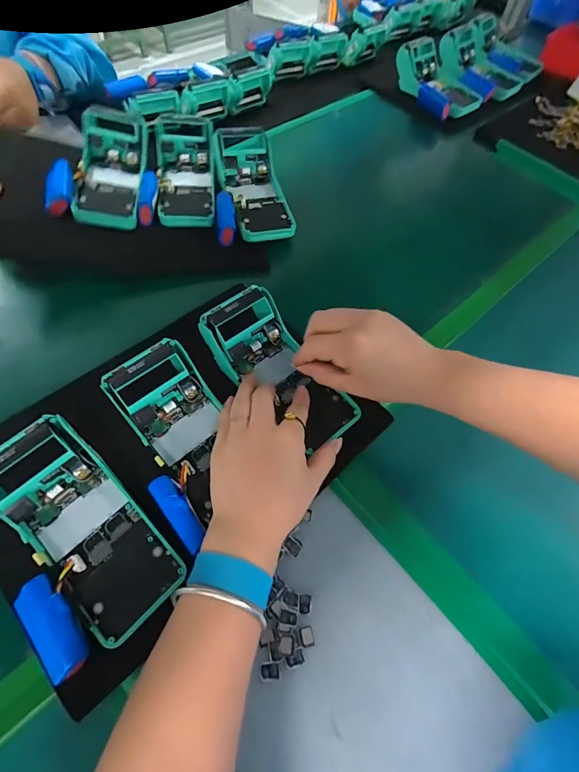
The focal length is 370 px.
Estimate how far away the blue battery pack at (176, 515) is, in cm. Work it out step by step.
Endpoints: (156, 478), (201, 545)
Real span ≈ 6.5 cm
Apparent span = sqrt((201 - 156)^2 + (545 - 478)^2) = 81 px
Depth = focal length * real span / apparent span = 370 * 6.5 / 81 = 29.7 cm
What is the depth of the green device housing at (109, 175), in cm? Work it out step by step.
Endpoints: (116, 109), (102, 227)
Real span ≈ 15.5 cm
Apparent span = sqrt((116 - 102)^2 + (227 - 109)^2) = 119 px
Depth = focal length * real span / apparent span = 370 * 15.5 / 119 = 48.2 cm
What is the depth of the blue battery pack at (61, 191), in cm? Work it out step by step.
Endpoints: (60, 159), (60, 216)
Real span ≈ 6.9 cm
Apparent span = 216 - 159 = 57 px
Depth = focal length * real span / apparent span = 370 * 6.9 / 57 = 44.8 cm
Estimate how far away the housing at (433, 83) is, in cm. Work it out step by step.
Endpoints: (402, 44), (460, 118)
Real span ≈ 17.2 cm
Apparent span = sqrt((460 - 402)^2 + (118 - 44)^2) = 94 px
Depth = focal length * real span / apparent span = 370 * 17.2 / 94 = 67.7 cm
